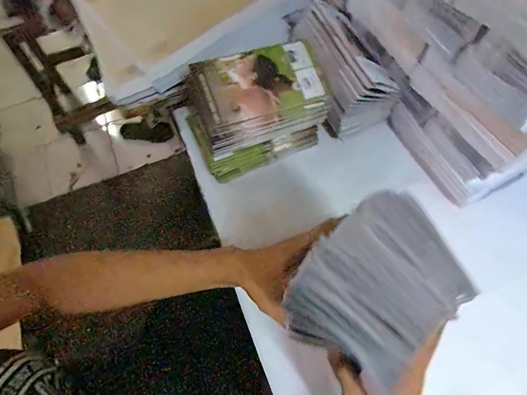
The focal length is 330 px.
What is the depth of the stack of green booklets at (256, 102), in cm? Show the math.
Endpoints: (190, 129), (321, 75)
Real size ≈ 21.0 cm
Size in pixels = √((321 − 190)² + (129 − 75)²) = 142 px
Depth = focal length × real size / size in pixels = 330 × 21.0 / 142 = 48.8 cm
